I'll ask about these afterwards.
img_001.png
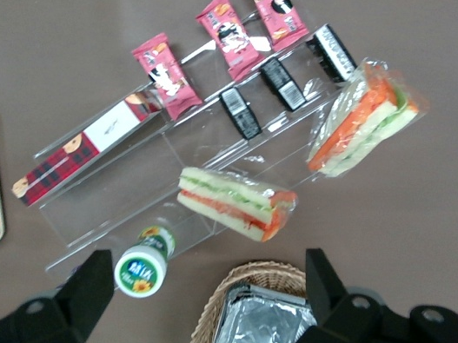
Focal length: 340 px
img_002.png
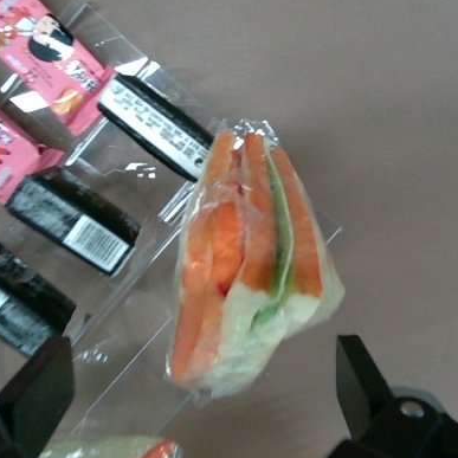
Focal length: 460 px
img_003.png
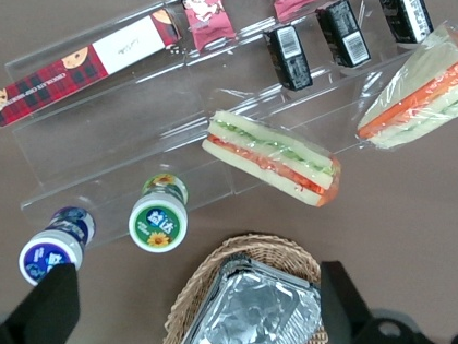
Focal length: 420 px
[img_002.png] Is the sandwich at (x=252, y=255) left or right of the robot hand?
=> Right.
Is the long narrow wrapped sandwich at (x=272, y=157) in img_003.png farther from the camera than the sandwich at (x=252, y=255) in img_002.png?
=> Yep.
